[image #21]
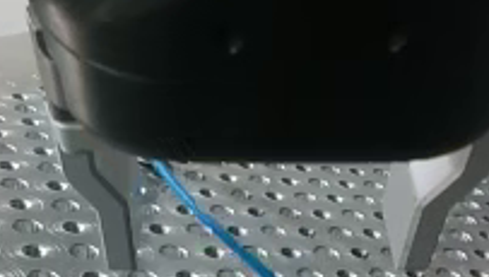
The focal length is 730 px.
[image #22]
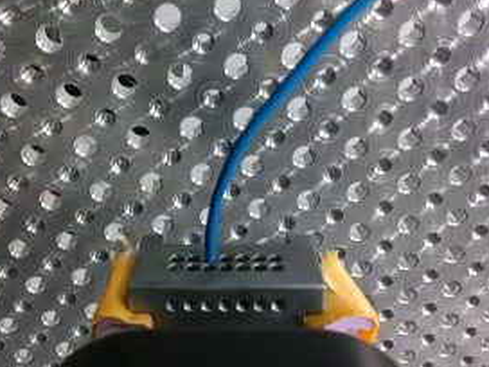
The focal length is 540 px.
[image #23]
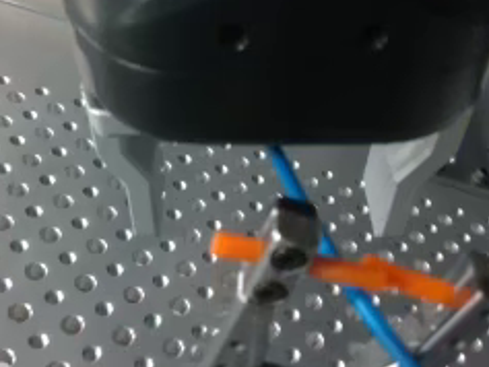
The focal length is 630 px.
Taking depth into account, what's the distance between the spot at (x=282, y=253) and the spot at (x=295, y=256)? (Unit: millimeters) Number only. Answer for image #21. 7
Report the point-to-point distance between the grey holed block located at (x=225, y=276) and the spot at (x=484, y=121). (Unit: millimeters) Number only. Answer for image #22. 142
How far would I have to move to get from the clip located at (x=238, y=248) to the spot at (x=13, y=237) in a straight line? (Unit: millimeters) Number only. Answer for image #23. 203
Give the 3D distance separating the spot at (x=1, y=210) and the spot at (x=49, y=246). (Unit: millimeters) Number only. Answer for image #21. 24
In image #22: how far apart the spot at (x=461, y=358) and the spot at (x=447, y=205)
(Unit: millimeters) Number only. 95
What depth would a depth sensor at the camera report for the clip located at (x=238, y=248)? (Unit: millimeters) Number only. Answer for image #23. 77
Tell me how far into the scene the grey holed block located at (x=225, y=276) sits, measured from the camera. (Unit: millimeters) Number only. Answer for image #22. 113
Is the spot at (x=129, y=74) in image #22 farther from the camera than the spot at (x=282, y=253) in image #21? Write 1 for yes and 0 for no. 0
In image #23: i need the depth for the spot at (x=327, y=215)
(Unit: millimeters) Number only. 326
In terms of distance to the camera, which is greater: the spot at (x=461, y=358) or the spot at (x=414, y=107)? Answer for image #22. spot at (x=461, y=358)
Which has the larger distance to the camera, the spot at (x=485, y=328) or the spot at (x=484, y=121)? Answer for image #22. spot at (x=485, y=328)
